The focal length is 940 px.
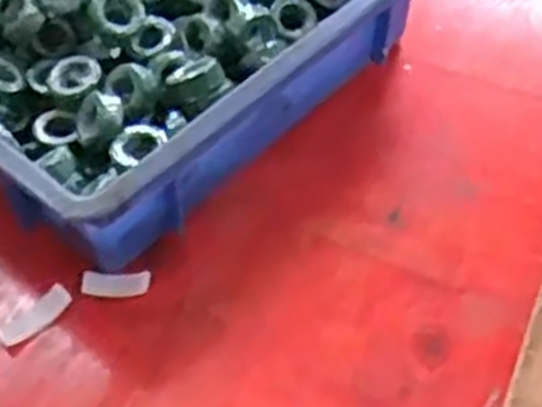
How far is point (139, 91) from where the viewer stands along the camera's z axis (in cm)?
53.5

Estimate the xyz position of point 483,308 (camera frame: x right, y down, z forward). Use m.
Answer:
(0.115, 0.057, 0.499)

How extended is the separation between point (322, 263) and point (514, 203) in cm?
11.9

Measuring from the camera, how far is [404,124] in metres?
0.581

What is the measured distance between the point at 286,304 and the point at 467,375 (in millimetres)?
102

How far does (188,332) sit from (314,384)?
0.233 feet

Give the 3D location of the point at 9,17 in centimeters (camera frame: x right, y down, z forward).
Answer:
(-15.6, -11.2, 58.1)

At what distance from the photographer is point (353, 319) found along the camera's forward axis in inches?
19.59

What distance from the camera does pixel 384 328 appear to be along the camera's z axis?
0.494 m

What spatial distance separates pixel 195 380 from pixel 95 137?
14.4 centimetres

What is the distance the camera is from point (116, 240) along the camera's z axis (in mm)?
498

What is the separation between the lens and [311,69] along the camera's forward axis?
53.0 centimetres

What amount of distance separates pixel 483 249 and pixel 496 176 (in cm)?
5.3

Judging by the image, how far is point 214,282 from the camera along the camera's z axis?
510mm

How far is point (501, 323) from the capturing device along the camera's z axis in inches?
19.34

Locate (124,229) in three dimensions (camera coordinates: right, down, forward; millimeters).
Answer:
(-75, 13, 497)

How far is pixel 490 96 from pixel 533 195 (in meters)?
0.087

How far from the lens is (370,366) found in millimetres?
481
